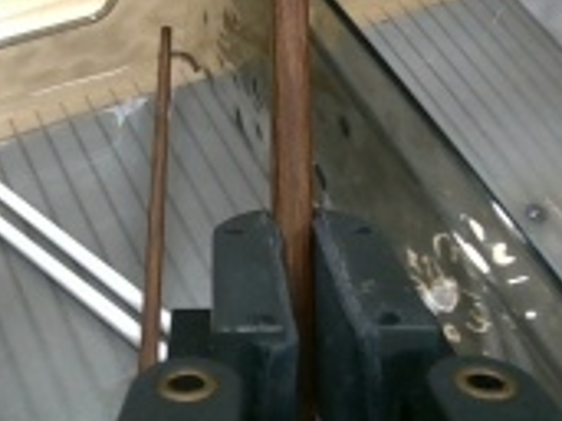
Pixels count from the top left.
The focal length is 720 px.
<question>What distance is the point at (27, 406) from the camera at?
a: 121 millimeters
b: 69 millimeters
c: 212 millimeters
d: 39 millimeters</question>
<answer>c: 212 millimeters</answer>
<question>Looking at this photo, what's the depth of the point at (350, 133)?
a: 671 millimeters
b: 380 millimeters
c: 122 millimeters
d: 215 millimeters</question>
<answer>d: 215 millimeters</answer>
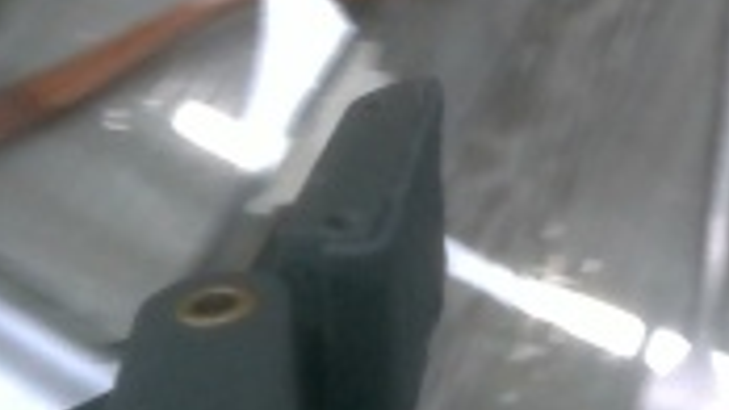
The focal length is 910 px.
<question>What distance is the metal fork seen at (689, 403) from the camera at?
a: 205 millimeters
b: 387 millimeters
c: 109 millimeters</question>
<answer>a: 205 millimeters</answer>
<question>Looking at this photo, what's the depth of the point at (655, 98)?
a: 140 millimeters
b: 235 millimeters
c: 396 millimeters
d: 83 millimeters</question>
<answer>b: 235 millimeters</answer>
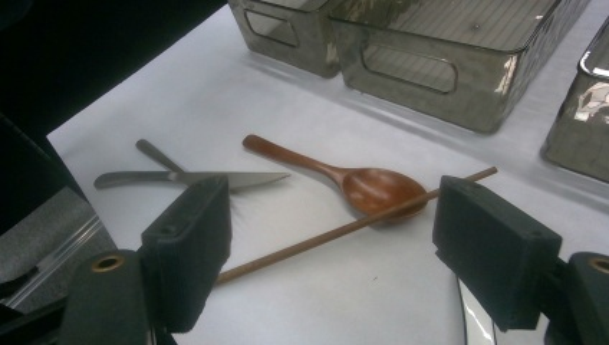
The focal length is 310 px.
<question>What distance is the wooden spoon seen at (374, 189) from the camera at?
a: 225 millimeters
b: 395 millimeters
c: 128 millimeters
d: 693 millimeters</question>
<answer>a: 225 millimeters</answer>
<question>Looking at this photo, what's the depth of the point at (444, 242)?
a: 267 millimeters
b: 157 millimeters
c: 54 millimeters
d: 93 millimeters</question>
<answer>d: 93 millimeters</answer>
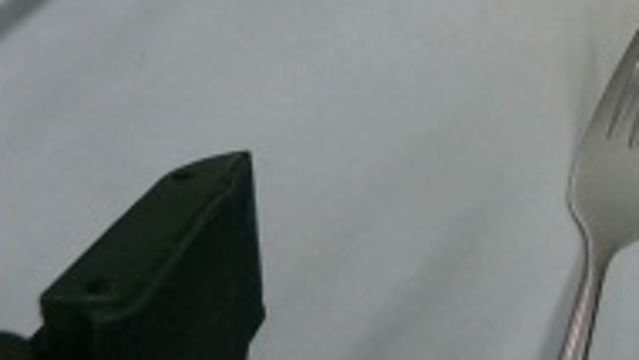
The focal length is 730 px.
<question>What distance is the fork seen at (620, 159) from the camera at?
a: 97 millimeters
b: 318 millimeters
c: 176 millimeters
d: 574 millimeters</question>
<answer>c: 176 millimeters</answer>
<question>Looking at this photo, what's the depth of the point at (425, 196)?
a: 326 millimeters
b: 602 millimeters
c: 176 millimeters
d: 95 millimeters</question>
<answer>c: 176 millimeters</answer>
